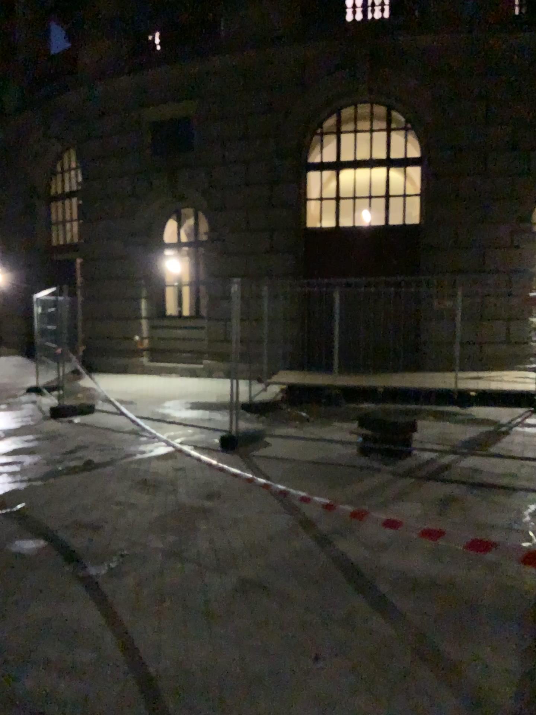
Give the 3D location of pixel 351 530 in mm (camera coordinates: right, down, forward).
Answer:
(600, 1278, 4227)

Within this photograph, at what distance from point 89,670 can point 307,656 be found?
3.01 feet

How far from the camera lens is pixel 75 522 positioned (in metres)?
4.23

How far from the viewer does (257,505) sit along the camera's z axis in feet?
15.8

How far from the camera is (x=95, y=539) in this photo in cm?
392

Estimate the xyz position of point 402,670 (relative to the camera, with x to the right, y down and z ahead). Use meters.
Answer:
(0.57, 1.35, 2.52)

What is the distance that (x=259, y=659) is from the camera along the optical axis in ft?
8.45

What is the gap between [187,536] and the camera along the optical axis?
4.01 meters

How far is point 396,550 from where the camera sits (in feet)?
12.8

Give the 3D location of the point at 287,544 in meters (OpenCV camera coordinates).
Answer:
(0.14, 1.28, 3.92)

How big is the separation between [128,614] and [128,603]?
0.38 feet

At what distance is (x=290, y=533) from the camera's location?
413 cm

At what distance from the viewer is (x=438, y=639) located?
276cm

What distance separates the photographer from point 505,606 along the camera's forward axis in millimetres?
3133
